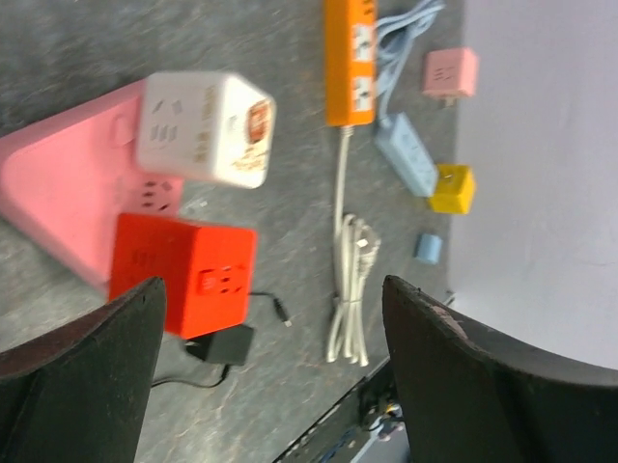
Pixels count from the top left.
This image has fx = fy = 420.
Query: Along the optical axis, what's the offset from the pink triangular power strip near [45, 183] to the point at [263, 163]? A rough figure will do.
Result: Seen from the camera, the point at [263, 163] lies further off than the pink triangular power strip near [45, 183] by about 0.07m.
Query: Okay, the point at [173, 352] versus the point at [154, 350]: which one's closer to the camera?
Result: Comparing the point at [173, 352] with the point at [154, 350], the nearer to the camera is the point at [154, 350].
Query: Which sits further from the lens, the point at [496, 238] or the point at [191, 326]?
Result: Depth comparison of the point at [191, 326] and the point at [496, 238]: the farther is the point at [496, 238].
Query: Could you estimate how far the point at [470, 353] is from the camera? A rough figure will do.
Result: The point at [470, 353] is at a depth of 0.08m.
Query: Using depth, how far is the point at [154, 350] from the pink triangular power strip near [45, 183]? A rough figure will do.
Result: The straight-line distance between the point at [154, 350] and the pink triangular power strip near [45, 183] is 0.11m.
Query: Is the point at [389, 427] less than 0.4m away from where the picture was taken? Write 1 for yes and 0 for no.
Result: 0
